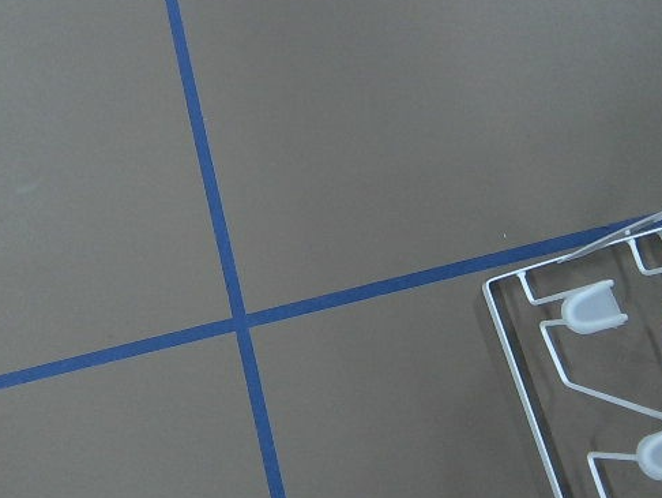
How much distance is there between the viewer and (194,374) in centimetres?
45.7

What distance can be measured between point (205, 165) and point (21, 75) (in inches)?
7.00

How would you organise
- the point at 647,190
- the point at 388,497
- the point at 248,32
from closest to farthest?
the point at 388,497, the point at 647,190, the point at 248,32

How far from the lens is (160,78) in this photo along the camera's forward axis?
19.64 inches

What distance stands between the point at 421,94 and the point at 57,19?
0.308m

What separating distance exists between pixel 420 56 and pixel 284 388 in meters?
0.271

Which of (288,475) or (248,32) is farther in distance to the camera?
(248,32)

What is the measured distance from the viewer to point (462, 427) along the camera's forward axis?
1.452 ft

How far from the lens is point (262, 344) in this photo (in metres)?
0.459

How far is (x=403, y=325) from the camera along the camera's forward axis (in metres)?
0.457

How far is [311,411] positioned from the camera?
1.474 ft

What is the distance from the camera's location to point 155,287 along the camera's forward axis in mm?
469

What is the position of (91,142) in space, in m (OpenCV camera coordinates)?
(-0.191, -0.085, 0.492)

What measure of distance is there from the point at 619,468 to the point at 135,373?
338 mm

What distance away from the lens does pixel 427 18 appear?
49.7 centimetres

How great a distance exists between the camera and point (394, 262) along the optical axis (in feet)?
1.527

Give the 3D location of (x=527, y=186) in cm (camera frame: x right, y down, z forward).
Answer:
(14.3, -4.6, 47.1)

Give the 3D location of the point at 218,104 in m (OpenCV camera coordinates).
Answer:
(-0.089, -0.114, 0.493)

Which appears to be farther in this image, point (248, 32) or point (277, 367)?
point (248, 32)

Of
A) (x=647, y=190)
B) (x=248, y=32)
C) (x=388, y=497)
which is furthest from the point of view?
(x=248, y=32)

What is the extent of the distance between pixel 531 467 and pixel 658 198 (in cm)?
20.9

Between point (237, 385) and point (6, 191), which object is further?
point (6, 191)

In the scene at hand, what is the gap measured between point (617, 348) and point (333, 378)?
195mm
